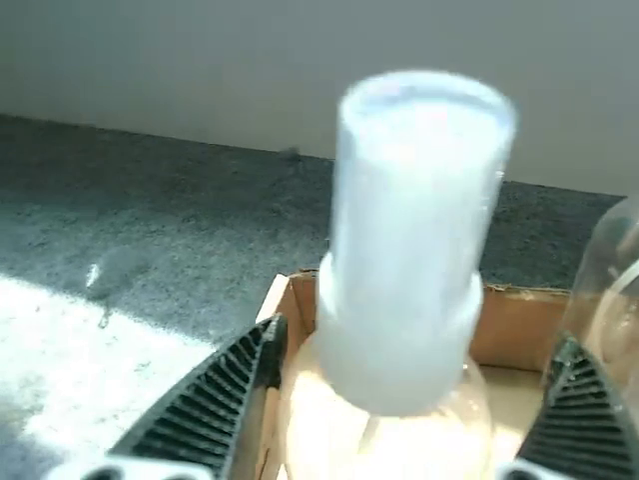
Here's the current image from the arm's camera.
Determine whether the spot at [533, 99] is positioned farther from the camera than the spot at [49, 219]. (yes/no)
no
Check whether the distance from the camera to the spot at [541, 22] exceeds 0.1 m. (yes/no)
yes
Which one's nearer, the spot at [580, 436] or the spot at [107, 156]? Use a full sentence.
Of the spot at [580, 436] and the spot at [107, 156], the camera is closer to the spot at [580, 436].
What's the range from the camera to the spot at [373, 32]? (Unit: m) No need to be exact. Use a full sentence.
The distance between the lens and the spot at [373, 32] is 0.29 m.
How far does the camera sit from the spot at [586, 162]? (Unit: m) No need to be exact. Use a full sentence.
Along the camera's viewing axis, the spot at [586, 162] is 0.28 m out.
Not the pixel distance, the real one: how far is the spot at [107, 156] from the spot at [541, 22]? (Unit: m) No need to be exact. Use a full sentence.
The spot at [541, 22] lies at a distance from the spot at [107, 156] of about 0.34 m.
